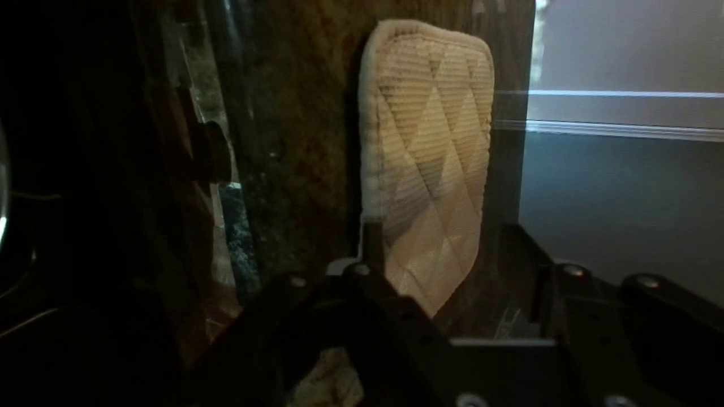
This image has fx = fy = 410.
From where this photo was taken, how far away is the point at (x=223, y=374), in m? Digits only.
0.083
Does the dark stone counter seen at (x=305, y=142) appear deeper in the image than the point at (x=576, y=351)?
yes
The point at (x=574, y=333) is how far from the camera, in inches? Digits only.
3.5
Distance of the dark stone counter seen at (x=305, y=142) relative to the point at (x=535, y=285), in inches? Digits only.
3.8
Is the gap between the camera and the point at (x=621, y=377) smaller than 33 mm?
no
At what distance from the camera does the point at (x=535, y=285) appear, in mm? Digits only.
134
